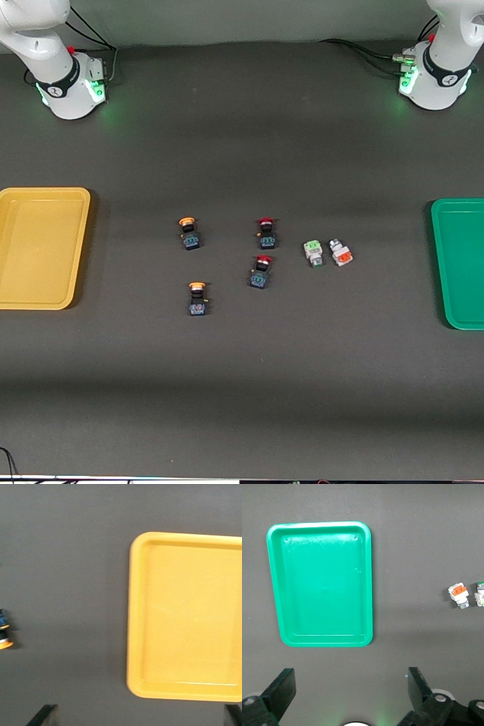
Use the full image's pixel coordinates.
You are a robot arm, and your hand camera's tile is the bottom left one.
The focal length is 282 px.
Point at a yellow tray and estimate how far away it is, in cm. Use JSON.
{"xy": [199, 615], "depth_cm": 56.9}
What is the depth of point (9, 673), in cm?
61.0
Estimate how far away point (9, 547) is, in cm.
54.3
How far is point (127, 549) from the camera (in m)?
0.539
